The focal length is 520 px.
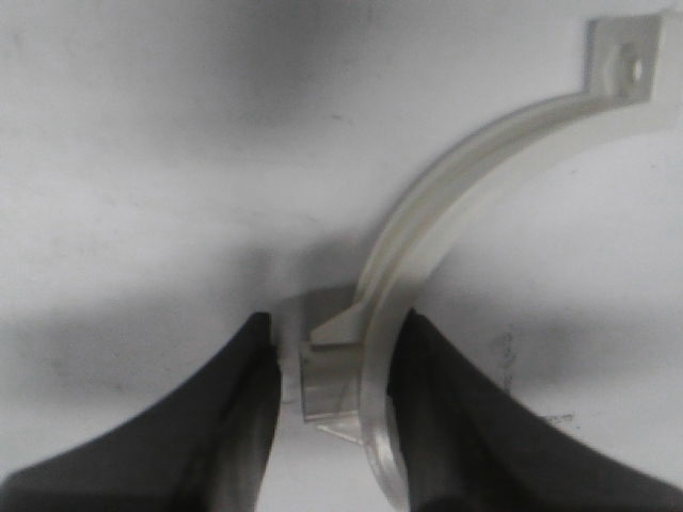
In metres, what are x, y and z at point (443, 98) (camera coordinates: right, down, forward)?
(0.022, -0.030, 0.116)

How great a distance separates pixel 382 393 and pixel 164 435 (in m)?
0.06

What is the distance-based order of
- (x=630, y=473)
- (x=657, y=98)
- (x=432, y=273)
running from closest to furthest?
(x=630, y=473) → (x=657, y=98) → (x=432, y=273)

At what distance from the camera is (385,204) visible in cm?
12.1

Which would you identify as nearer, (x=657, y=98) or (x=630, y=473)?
(x=630, y=473)

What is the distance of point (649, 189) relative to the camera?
0.421 feet

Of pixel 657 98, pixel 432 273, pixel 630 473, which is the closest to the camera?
pixel 630 473

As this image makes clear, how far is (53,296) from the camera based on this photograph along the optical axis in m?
0.12

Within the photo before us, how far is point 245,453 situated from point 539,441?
0.156 ft

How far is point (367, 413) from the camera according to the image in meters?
0.12

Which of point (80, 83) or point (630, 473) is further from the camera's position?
point (80, 83)

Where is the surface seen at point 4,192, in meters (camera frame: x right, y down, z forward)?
(-0.071, -0.008, 0.110)

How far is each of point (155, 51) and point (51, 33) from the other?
0.02m

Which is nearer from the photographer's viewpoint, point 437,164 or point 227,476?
point 227,476

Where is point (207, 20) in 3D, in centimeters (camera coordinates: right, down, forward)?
(-2.7, -4.3, 10.6)

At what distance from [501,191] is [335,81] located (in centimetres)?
4.2

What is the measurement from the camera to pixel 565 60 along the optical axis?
0.12m

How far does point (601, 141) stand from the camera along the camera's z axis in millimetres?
111

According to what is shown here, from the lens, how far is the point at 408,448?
0.355ft

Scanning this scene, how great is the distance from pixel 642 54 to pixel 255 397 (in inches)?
3.99

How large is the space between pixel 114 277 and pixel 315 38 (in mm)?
69

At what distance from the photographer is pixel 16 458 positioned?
12.7 cm

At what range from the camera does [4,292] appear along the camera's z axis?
4.57 inches
